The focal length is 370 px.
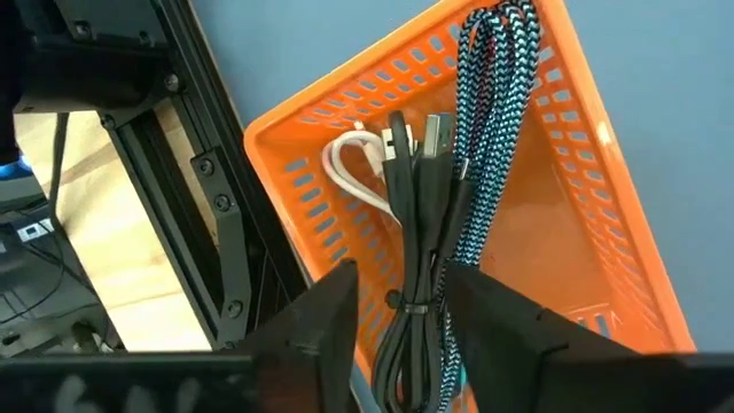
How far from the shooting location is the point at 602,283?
174 mm

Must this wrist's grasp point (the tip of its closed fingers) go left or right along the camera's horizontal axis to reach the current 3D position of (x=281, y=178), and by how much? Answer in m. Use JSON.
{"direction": "left", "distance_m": 0.047}

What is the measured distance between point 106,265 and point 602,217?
33.3 cm

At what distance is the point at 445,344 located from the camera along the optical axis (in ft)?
0.439

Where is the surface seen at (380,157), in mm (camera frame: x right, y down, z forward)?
(5, -23, 167)

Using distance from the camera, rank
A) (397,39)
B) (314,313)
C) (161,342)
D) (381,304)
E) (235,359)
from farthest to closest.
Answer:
(161,342) > (381,304) > (397,39) > (314,313) > (235,359)

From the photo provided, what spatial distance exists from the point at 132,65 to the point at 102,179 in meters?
0.122

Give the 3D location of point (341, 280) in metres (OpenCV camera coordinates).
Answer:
(-0.007, 0.017, 0.089)

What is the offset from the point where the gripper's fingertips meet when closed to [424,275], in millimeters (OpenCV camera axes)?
(8, 3, 16)

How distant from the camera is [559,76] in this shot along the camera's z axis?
4.98 inches

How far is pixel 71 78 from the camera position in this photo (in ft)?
0.507

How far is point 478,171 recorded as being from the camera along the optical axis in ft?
0.400

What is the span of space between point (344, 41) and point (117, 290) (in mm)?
266

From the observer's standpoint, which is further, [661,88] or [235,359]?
[661,88]

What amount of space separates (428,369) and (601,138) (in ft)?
0.307

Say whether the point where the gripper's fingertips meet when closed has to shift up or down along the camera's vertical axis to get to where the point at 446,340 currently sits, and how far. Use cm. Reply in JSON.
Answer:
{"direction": "down", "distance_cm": 2.8}

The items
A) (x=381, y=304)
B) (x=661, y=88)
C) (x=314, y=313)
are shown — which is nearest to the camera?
(x=314, y=313)

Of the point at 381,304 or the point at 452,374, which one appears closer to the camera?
the point at 452,374

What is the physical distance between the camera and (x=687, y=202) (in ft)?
0.519

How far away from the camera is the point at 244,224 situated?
0.655 feet

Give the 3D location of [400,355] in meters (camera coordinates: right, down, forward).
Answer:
(0.011, 0.051, 0.130)

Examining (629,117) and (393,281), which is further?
(393,281)

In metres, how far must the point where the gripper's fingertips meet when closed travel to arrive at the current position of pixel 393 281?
0.094

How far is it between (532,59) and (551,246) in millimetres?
101

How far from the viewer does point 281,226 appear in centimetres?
21.6

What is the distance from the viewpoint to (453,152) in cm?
12.6

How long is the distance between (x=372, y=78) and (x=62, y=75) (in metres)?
0.127
